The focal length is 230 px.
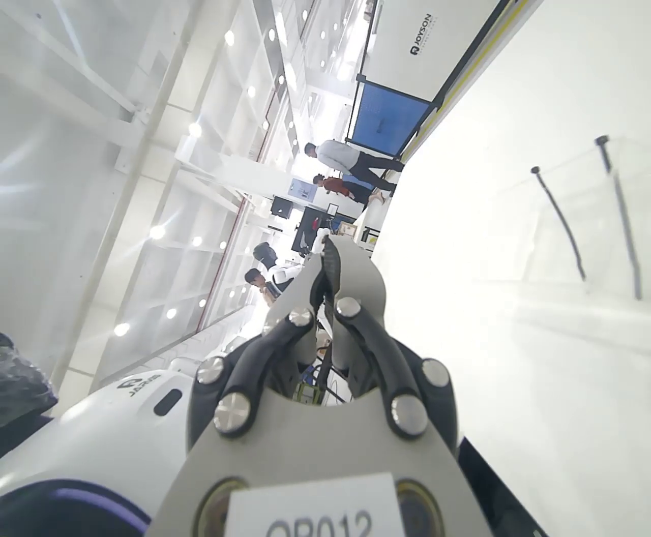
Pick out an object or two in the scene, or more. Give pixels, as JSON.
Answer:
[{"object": "clear sheet", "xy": [590, 203]}]

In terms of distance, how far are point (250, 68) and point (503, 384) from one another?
5.399m

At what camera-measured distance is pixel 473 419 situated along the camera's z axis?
20.5 centimetres

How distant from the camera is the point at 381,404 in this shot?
0.061m

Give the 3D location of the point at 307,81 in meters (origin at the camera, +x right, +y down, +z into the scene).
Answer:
(-0.825, -3.966, 5.275)

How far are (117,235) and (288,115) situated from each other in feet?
13.512

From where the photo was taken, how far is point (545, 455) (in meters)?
0.140

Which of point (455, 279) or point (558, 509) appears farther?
point (455, 279)

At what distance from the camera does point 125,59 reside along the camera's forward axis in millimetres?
2760

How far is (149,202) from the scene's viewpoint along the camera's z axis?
10.641 ft

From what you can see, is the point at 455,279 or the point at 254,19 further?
the point at 254,19

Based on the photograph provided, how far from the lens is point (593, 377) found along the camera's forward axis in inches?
5.20

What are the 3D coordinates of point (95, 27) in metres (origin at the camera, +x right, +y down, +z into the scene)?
(-2.659, -2.409, 2.390)

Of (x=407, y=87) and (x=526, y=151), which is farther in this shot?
(x=407, y=87)

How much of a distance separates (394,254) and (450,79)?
2426mm

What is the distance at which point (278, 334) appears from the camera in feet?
0.252

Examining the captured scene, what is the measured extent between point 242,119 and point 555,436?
5.330 meters

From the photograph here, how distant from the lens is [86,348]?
3.279 metres
